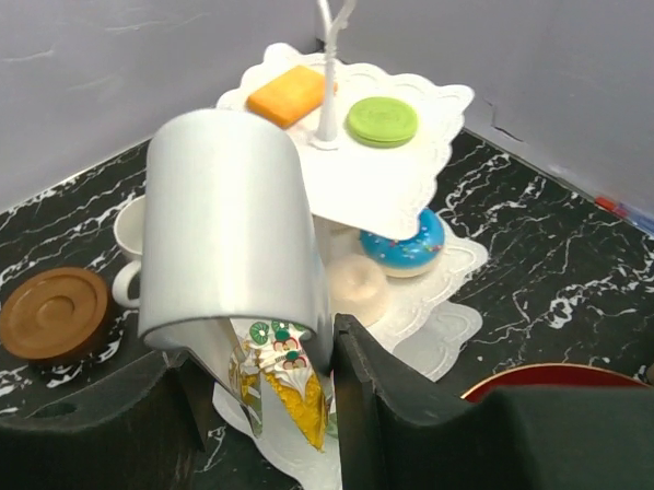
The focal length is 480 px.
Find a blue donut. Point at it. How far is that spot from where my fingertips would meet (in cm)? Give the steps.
Where the fingertips would meet: pixel (274, 323), depth ≈ 14.9 cm
Blue donut: pixel (409, 254), depth ≈ 35.9 cm
Ahead = object depth − fingertip depth = 35.9 − 14.9 = 21.0 cm
Right of the fingertips ≈ 9.1 cm
Down from the fingertips ≈ -2.7 cm
Straight-line distance = √(ahead² + right² + down²) = √(21.0² + 9.1² + (-2.7)²) = 23.0 cm
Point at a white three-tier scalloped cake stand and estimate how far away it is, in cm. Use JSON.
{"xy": [371, 186], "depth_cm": 26.1}
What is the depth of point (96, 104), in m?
0.673
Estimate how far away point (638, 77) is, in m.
0.524
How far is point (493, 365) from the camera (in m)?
0.471
